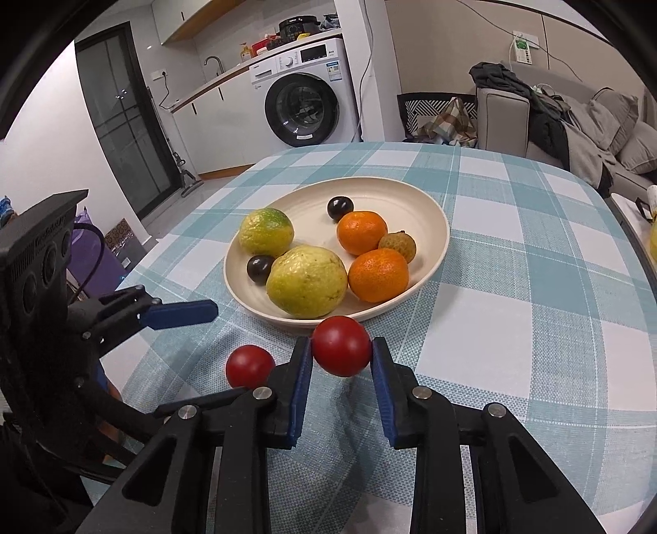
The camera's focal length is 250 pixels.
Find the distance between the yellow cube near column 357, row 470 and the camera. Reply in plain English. I can't see the yellow cube here.
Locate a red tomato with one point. column 342, row 346
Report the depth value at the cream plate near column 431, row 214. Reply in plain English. 0.210 m.
